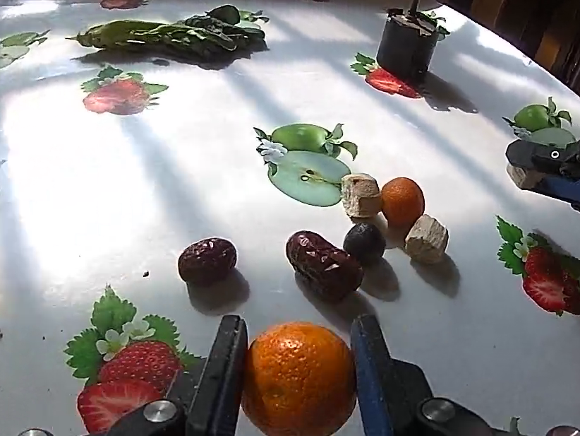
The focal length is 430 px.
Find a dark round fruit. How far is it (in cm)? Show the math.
Location: (204, 261)
Endpoints: (178, 272), (236, 252)
Span in pixels = √((236 - 178)² + (272 - 252)²) = 61 px
Physical span ≈ 3.1 cm
Distance from the camera = focal length · physical span / span in pixels = 430 · 3.1 / 61 = 21.9 cm
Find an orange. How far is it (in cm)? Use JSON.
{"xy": [299, 389], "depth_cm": 10.4}
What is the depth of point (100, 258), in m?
0.222
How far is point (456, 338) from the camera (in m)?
0.221
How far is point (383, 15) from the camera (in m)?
0.566
